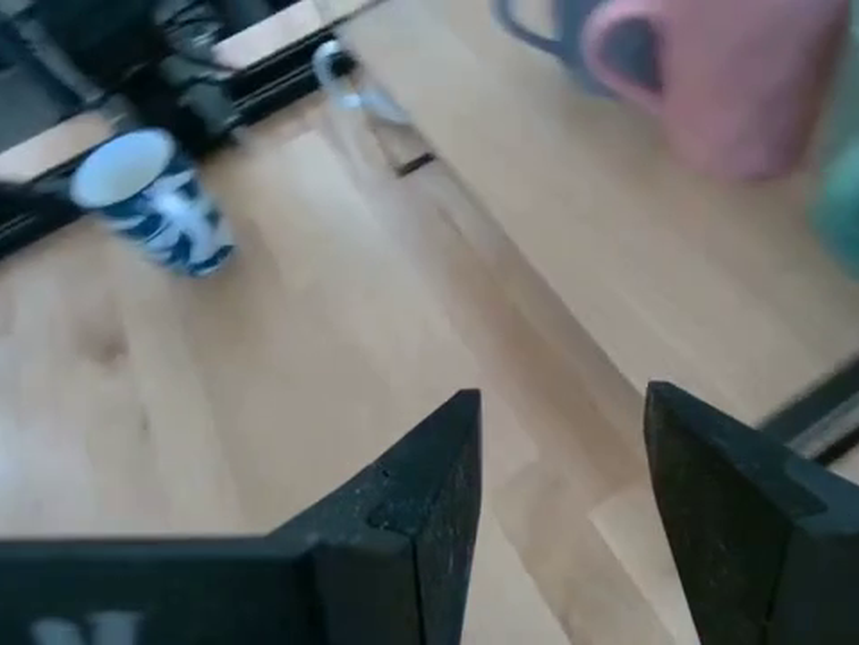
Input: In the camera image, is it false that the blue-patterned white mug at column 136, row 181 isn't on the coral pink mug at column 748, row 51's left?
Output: Yes
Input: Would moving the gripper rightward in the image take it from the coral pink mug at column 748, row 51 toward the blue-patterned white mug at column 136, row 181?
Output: No
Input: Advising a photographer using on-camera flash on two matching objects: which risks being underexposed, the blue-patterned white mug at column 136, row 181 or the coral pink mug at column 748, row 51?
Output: The blue-patterned white mug
